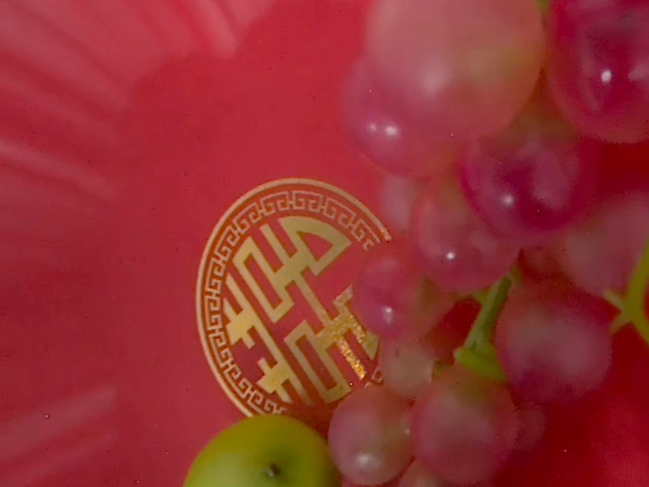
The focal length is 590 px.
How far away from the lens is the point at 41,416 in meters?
0.183

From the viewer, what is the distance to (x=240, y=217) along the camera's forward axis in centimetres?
15.6

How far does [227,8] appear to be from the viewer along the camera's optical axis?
150mm

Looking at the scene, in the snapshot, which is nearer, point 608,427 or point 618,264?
point 618,264

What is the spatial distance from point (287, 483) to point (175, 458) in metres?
0.054

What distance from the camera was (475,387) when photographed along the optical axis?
0.094m

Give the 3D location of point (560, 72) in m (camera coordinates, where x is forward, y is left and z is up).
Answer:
(0.056, -0.024, 0.017)

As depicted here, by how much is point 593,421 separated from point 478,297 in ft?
0.115

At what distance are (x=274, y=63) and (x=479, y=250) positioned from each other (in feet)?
0.275

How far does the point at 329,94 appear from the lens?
14.0 centimetres

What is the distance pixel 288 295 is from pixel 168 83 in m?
0.058

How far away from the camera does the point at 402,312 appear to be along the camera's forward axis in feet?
0.352

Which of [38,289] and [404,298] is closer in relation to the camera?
[404,298]

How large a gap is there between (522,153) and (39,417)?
0.159m

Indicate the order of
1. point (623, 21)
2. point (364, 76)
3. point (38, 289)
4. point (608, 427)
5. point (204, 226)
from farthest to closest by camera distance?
1. point (38, 289)
2. point (204, 226)
3. point (608, 427)
4. point (364, 76)
5. point (623, 21)

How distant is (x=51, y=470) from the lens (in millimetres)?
182

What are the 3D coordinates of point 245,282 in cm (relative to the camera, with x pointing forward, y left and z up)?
(15.7, 1.7, -0.9)

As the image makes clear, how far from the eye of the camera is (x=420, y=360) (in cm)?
11.3

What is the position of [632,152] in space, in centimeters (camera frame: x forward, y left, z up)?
(6.1, -3.5, 1.0)

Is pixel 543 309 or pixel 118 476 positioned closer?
pixel 543 309

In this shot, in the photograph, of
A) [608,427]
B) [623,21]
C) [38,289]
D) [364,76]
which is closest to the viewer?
[623,21]

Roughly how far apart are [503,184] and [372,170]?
0.069 m

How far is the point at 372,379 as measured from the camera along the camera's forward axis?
14.0 cm
